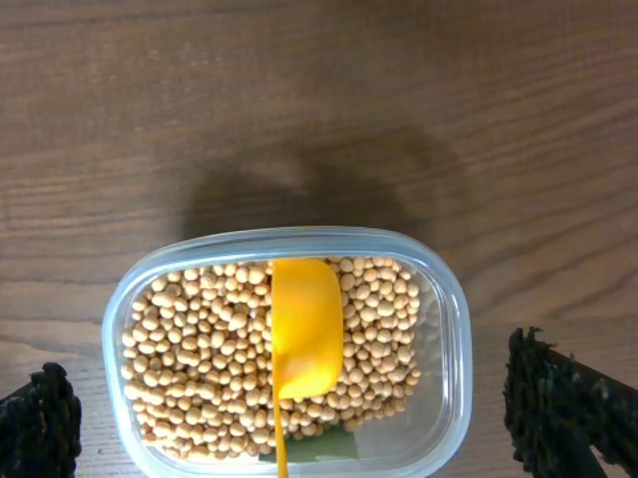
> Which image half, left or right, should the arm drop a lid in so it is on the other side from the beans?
right
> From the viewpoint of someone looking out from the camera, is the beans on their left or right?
left
